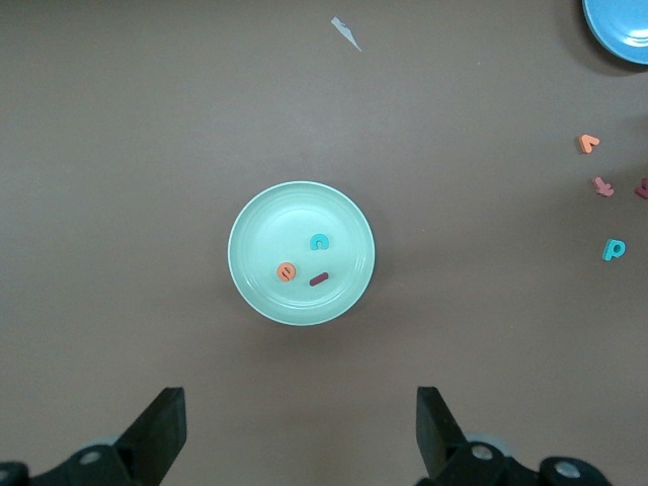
fingertip distance (the green plate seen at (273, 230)) = 15.4 in
